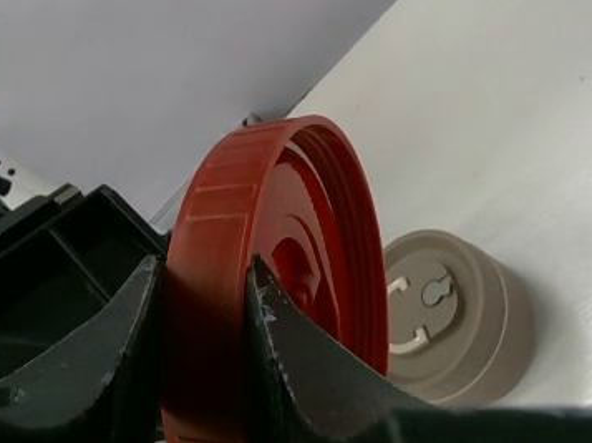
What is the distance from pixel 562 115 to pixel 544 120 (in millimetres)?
14

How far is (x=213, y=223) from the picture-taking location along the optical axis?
13.6 centimetres

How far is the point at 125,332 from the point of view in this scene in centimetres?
10.0

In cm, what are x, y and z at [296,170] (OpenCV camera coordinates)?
(0.0, -1.6, 20.1)

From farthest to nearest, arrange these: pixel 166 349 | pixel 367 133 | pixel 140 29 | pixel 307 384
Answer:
pixel 140 29 > pixel 367 133 > pixel 166 349 > pixel 307 384

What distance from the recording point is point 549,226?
0.477m

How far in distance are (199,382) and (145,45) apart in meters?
0.720

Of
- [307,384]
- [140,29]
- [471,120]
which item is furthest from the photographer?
[140,29]

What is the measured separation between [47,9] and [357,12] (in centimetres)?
37.8

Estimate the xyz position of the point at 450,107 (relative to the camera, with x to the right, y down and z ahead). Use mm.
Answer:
(137, -104, 597)

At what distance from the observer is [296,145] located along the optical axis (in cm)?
19.5

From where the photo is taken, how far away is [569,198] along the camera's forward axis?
18.67 inches

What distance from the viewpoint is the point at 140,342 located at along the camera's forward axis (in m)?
0.107

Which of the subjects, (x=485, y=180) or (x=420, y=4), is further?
(x=420, y=4)

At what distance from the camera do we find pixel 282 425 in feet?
0.271

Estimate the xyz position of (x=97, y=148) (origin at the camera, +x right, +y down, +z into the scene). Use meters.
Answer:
(-0.277, -0.101, 0.878)

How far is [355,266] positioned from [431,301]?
0.235 metres

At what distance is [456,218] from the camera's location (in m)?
0.544

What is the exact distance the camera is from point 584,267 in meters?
0.447

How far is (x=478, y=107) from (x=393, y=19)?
7.80 inches

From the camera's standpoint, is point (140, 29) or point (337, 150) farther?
point (140, 29)

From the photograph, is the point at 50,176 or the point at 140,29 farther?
the point at 50,176

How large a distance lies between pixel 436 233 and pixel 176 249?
35.2cm
